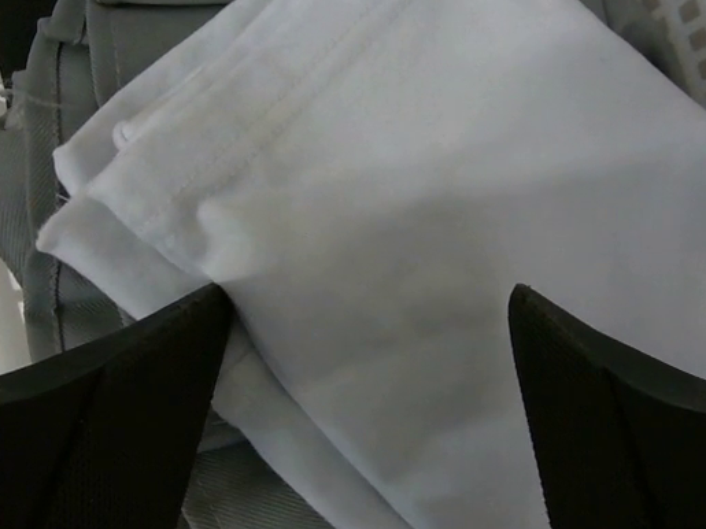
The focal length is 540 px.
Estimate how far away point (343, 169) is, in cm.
14.6
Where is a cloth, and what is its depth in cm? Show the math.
Pixel: (414, 148)
Edges: (256, 446), (633, 52)
Span in pixels = √((633 − 256)² + (446 − 52)²) = 545 px
Physical span ≈ 15.6 cm
Depth = focal length × physical span / span in pixels = 540 × 15.6 / 545 = 15.5 cm
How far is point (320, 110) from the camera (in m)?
0.15
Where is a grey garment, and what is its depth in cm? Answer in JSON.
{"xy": [241, 511], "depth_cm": 13.8}
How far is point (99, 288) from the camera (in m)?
0.13
